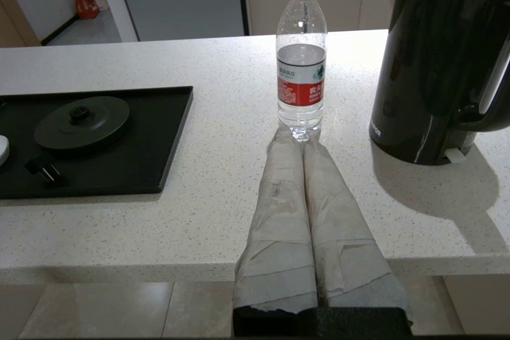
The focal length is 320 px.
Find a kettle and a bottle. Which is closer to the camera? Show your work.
Kettle: pixel (473, 39), depth ≈ 29.4 cm
Bottle: pixel (302, 31), depth ≈ 35.7 cm
Depths: 29.4 < 35.7
Answer: kettle
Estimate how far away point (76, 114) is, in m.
0.47
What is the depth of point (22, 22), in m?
2.60
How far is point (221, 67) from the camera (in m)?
0.62
